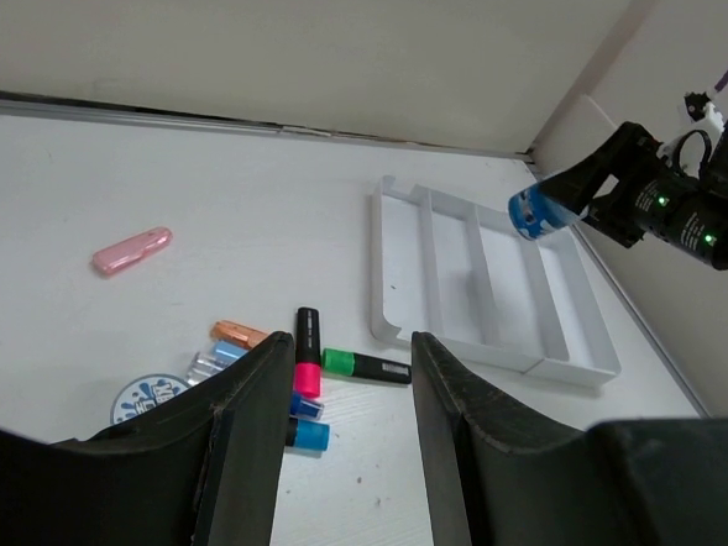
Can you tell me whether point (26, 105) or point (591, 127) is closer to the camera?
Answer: Point (26, 105)
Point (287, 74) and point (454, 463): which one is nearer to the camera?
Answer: Point (454, 463)
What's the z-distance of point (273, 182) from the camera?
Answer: Approx. 65.6 cm
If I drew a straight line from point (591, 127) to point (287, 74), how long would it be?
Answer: Approx. 59.6 cm
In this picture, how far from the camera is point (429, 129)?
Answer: Approx. 87.6 cm
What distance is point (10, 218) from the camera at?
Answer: Approx. 48.0 cm
